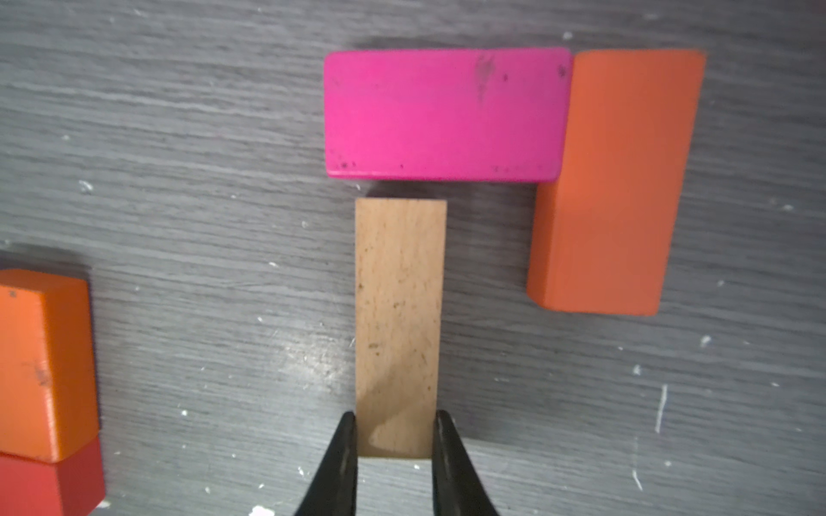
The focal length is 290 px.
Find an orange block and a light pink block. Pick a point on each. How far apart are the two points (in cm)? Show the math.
Orange block: pixel (606, 212), depth ≈ 7.1 cm
Light pink block: pixel (431, 115), depth ≈ 7.1 cm
Difference across the image ≈ 4.9 cm
Depth difference = 7.1 − 7.1 = 0.0 cm
Straight-line distance = √(difference across the image² + depth difference²) = √(4.9² + 0.0²) = 4.9 cm
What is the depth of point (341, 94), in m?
0.072
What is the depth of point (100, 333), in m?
0.106
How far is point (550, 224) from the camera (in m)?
0.074
